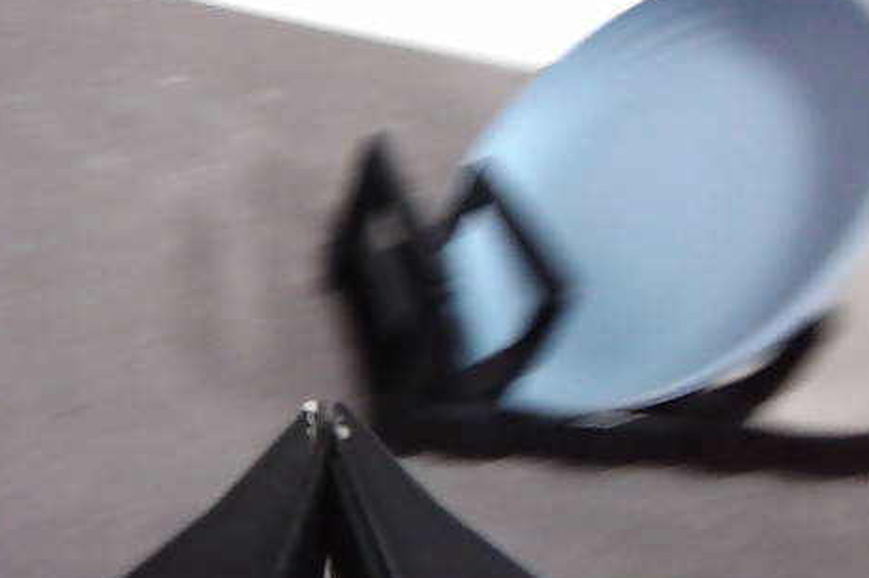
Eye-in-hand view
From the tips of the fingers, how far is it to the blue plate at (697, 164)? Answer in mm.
283 millimeters, roughly.

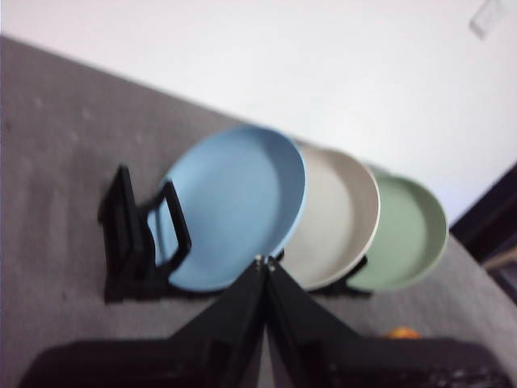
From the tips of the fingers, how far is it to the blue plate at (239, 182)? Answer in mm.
307 millimeters, roughly.

